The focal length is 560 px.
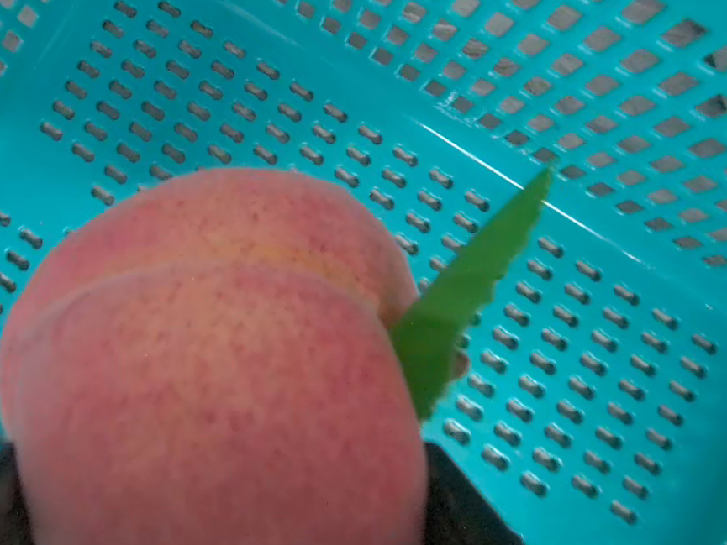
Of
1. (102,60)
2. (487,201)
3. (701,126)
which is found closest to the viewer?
(701,126)

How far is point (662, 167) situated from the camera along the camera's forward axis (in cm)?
19.3

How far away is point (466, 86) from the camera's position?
7.59 inches

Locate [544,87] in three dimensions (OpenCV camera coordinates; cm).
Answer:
(5.4, -5.6, 18.8)

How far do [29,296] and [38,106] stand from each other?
139 millimetres

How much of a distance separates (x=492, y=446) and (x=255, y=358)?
0.17 meters

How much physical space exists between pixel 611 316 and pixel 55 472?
20.7cm

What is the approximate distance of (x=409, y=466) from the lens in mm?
89

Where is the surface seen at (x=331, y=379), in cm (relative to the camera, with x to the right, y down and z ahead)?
(-0.5, 1.3, 8.1)

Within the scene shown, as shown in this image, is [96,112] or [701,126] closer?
[701,126]

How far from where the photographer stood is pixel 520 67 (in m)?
0.18

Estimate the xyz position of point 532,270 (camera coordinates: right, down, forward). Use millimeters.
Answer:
(59, -3, 232)

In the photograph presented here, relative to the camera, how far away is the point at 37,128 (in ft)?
0.61

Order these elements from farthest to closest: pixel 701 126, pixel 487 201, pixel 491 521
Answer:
pixel 487 201 > pixel 701 126 > pixel 491 521

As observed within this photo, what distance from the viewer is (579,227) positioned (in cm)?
23.0

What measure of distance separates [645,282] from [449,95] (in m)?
0.10

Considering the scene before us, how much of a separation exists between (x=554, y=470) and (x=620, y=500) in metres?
0.02

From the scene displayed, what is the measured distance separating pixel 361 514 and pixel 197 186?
0.05 m

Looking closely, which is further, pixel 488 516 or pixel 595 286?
pixel 595 286

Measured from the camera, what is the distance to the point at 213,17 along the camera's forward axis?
0.20 m

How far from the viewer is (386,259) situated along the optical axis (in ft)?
0.34

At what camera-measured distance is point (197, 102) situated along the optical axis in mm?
200

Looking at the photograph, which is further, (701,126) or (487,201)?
(487,201)
